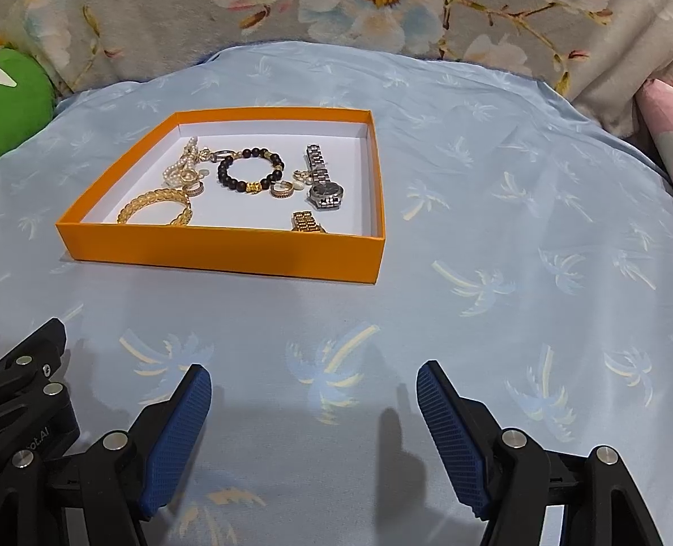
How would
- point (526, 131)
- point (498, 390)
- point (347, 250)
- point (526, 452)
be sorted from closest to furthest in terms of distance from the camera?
1. point (526, 452)
2. point (498, 390)
3. point (347, 250)
4. point (526, 131)

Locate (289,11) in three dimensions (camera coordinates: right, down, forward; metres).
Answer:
(-0.064, -0.400, 0.422)

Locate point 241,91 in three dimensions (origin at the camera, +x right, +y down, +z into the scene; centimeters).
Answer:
(-12.2, -24.2, 40.9)

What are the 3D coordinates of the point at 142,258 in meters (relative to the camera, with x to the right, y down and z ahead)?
(-0.117, -0.009, 0.188)

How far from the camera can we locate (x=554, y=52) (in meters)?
0.416

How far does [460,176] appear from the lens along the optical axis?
292mm

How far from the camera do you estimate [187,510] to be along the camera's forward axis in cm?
10.0

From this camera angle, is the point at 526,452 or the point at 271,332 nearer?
the point at 526,452

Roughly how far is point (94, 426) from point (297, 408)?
0.307 ft

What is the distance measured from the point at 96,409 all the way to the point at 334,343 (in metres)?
0.119

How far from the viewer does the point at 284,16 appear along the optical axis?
1.411 feet

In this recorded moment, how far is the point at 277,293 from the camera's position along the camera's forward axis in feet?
0.603

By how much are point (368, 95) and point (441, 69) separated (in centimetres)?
16.1

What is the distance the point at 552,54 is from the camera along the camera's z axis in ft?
1.377

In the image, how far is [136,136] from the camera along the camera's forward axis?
342mm

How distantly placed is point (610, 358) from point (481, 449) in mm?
156

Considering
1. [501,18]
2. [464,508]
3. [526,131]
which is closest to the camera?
[464,508]

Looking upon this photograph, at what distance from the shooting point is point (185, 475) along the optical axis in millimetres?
110

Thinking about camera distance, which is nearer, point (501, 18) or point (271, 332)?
point (271, 332)

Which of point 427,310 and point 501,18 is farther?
point 501,18

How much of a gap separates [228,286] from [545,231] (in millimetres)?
238

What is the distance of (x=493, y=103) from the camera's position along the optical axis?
39.0cm

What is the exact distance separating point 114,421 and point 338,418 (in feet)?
0.327
